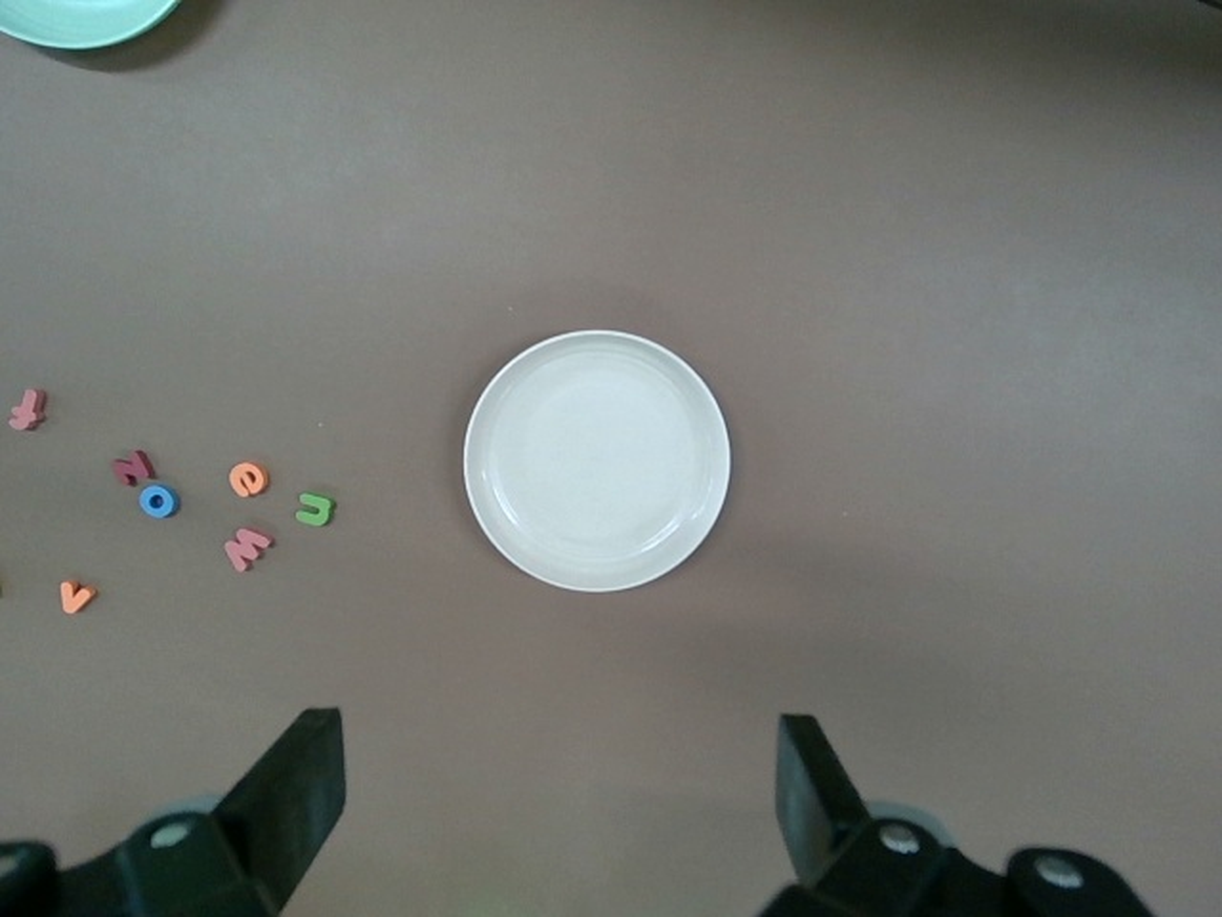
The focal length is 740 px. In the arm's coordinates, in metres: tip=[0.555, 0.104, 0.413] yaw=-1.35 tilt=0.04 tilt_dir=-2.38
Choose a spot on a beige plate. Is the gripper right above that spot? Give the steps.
Beige plate: at (596, 461)
Where the gripper would land: (584, 458)
Error right in the picture ≈ 0.010 m
Error up in the picture ≈ -0.003 m
Picture right, in the arm's axes = (cos(yaw), sin(yaw)) = (cos(-1.35), sin(-1.35)) = (0.219, -0.976)
Picture up, in the arm's axes = (-sin(yaw), cos(yaw)) = (0.976, 0.219)
Move = error right × picture right + error up × picture up = 0.010 × (0.219, -0.976) + (-0.003) × (0.976, 0.219) = (-0.001, -0.010) m
New position = tip + move = (0.555, 0.104) + (-0.001, -0.010) = (0.554, 0.094) m
Distance to move = √((-0.001)² + (-0.010)²) = 0.010 m
Lined up (within 0.02 m)? 0.010 < 0.02, so yes
